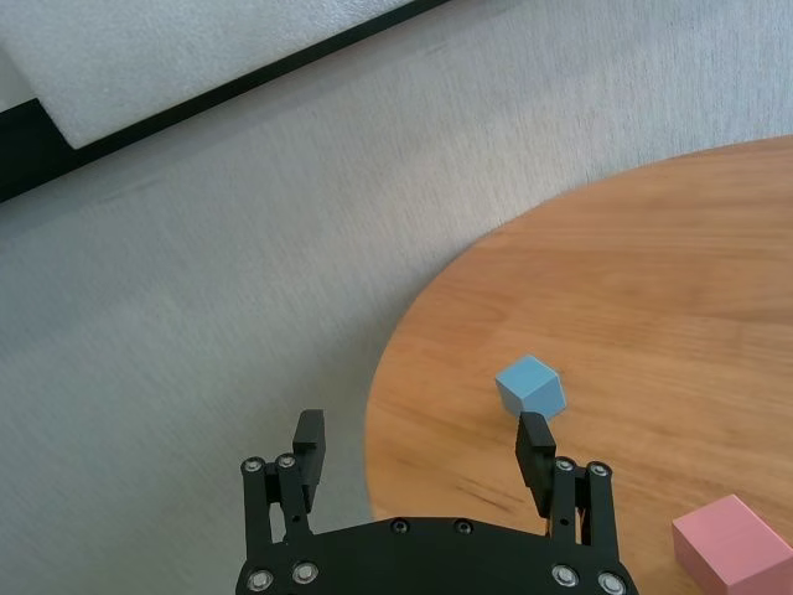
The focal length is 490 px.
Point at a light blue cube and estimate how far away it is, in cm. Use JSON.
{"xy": [529, 384], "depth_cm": 30.7}
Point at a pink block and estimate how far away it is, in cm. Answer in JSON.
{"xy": [731, 552], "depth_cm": 19.3}
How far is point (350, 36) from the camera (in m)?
0.41
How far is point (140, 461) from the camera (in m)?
0.53
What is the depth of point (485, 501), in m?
0.28
